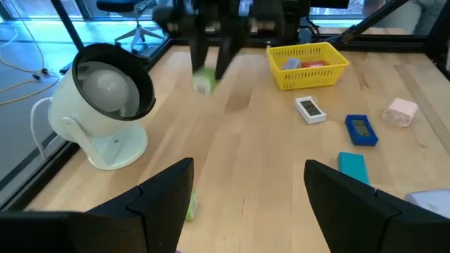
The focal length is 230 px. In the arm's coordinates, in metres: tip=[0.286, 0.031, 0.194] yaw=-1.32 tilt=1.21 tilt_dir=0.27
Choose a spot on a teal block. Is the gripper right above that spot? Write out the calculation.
Teal block: pixel (350, 161)
Going straight down, the gripper lands: below the image
Gap right in the image ≈ 0.164 m
Gap up in the image ≈ 0.154 m
Image right, in the arm's axes = (cos(yaw), sin(yaw)) = (cos(-1.32), sin(-1.32)) = (0.248, -0.969)
Image up, in the arm's axes = (-sin(yaw), cos(yaw)) = (0.969, 0.248)
Move = gap right · image right + gap up · image up = 0.164 · (0.248, -0.969) + 0.154 · (0.969, 0.248) = (0.190, -0.121) m
Target = tip + move = (0.286, 0.031) + (0.190, -0.121) = (0.476, -0.090) m
Distance to move = √(0.190² + (-0.121)²) = 0.225 m
Lined up (within 0.02 m)? 0.225 ≥ 0.02, so no
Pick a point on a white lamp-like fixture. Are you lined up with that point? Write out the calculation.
White lamp-like fixture: pixel (103, 95)
Going straight down, the gripper lands: below the image
Gap right in the image ≈ -0.177 m
Gap up in the image ≈ 0.183 m
Image right, in the arm's axes = (cos(yaw), sin(yaw)) = (cos(-1.32), sin(-1.32)) = (0.248, -0.969)
Image up, in the arm's axes = (-sin(yaw), cos(yaw)) = (0.969, 0.248)
Move = gap right · image right + gap up · image up = -0.177 · (0.248, -0.969) + 0.183 · (0.969, 0.248) = (0.133, 0.217) m
Target = tip + move = (0.286, 0.031) + (0.133, 0.217) = (0.419, 0.248) m
Distance to move = √(0.133² + 0.217²) = 0.255 m
Lined up (within 0.02 m)? 0.255 ≥ 0.02, so no
